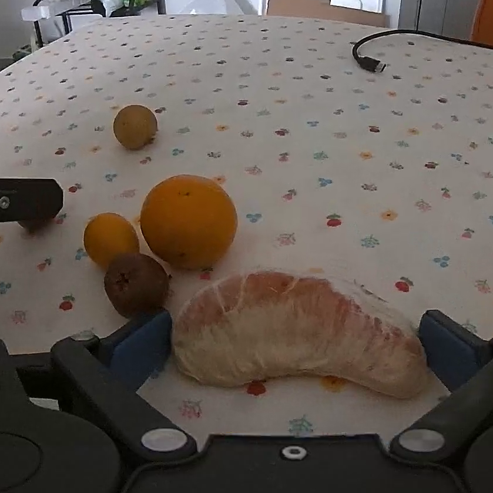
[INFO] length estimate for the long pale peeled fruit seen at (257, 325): 81 millimetres
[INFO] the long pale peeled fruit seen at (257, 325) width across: 33 millimetres
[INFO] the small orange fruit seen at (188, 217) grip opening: 39 millimetres
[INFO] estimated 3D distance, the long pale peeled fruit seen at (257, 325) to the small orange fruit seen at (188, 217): 51 millimetres
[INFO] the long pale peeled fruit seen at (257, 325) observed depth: 137 millimetres
